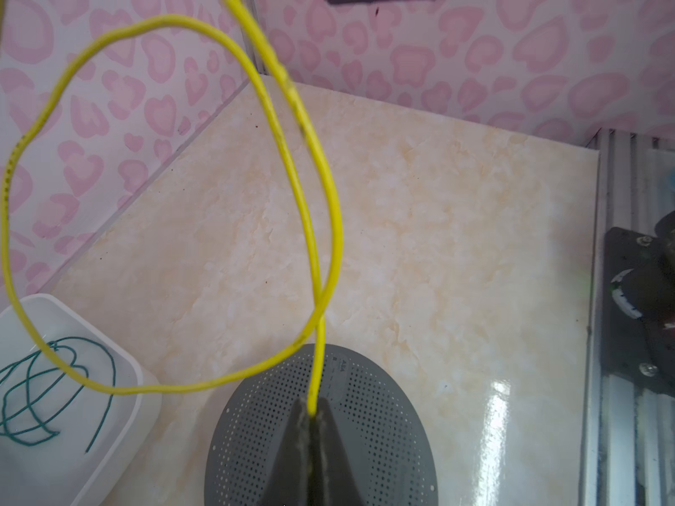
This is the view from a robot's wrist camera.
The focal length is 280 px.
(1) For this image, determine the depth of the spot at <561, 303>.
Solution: 15.5 inches
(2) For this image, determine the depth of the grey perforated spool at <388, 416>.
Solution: 10.5 inches
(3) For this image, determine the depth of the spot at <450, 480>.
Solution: 11.8 inches
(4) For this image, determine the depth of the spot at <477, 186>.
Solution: 19.4 inches
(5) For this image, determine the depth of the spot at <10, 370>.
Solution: 12.7 inches
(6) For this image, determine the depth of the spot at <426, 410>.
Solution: 13.0 inches
